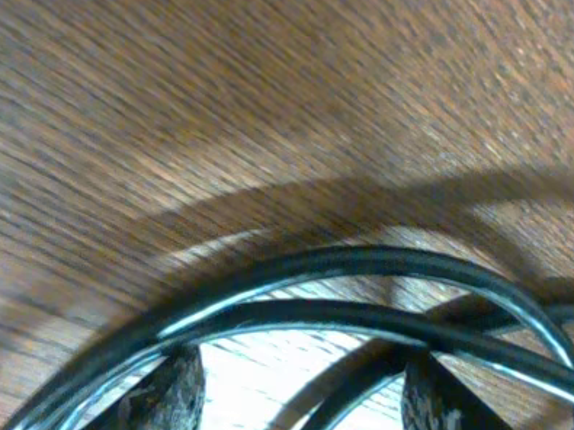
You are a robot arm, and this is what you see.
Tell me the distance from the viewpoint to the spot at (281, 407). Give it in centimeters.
It's about 10.8 centimeters away.

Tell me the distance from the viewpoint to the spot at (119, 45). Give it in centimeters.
It's about 7.4 centimeters away.

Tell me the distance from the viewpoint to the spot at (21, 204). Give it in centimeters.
It's about 8.1 centimeters away.

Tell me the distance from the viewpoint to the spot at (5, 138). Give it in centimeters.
It's about 7.6 centimeters away.

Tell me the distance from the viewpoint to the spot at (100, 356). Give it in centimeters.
It's about 9.3 centimeters away.

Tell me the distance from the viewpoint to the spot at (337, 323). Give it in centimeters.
It's about 9.3 centimeters away.

